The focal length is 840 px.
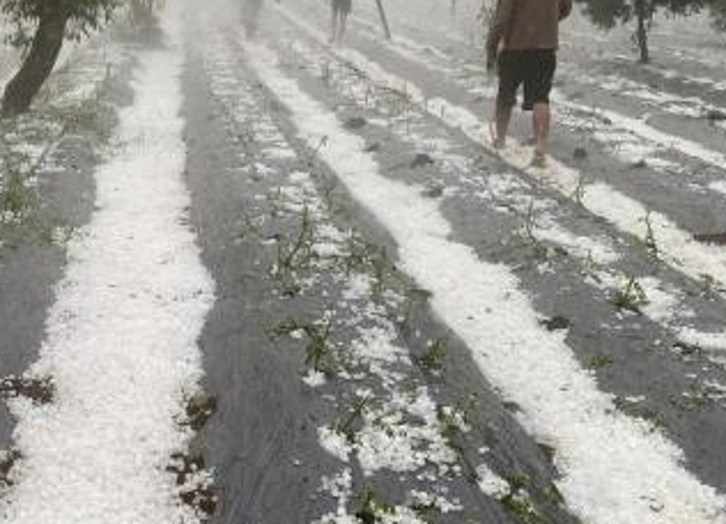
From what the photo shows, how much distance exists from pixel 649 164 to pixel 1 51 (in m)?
12.3

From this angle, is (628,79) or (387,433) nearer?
(387,433)

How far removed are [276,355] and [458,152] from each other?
503 cm

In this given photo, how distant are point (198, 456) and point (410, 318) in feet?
5.67

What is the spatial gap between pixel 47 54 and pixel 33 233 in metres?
4.44

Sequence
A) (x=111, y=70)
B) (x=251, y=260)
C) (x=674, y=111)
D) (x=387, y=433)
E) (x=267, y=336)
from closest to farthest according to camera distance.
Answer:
(x=387, y=433)
(x=267, y=336)
(x=251, y=260)
(x=674, y=111)
(x=111, y=70)

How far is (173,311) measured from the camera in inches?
191

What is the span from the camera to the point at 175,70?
48.0 feet

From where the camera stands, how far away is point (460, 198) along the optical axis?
285 inches

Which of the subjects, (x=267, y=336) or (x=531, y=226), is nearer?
(x=267, y=336)

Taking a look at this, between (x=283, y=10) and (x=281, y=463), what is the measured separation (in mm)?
27701

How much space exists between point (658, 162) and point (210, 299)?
205 inches

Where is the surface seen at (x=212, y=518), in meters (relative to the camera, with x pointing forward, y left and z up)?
(3.11, 0.56, -0.95)

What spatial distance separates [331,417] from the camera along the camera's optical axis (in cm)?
367

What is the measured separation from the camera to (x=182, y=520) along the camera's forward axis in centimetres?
308

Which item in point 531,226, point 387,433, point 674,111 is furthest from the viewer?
point 674,111

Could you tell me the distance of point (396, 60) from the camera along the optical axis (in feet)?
53.9

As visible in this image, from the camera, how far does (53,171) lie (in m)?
7.34

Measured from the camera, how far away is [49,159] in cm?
768

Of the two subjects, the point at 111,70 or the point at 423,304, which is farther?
the point at 111,70

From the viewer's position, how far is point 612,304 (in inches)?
203

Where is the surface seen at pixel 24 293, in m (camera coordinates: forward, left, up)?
(4.81, 2.03, -0.19)

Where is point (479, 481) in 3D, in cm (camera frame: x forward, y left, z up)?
(336, -43, -84)
